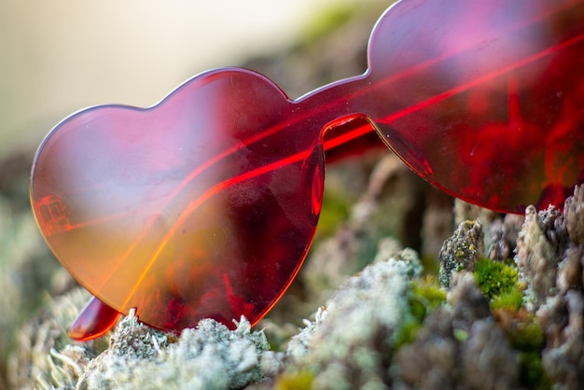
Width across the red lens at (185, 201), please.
63 mm
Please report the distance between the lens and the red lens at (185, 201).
212 mm
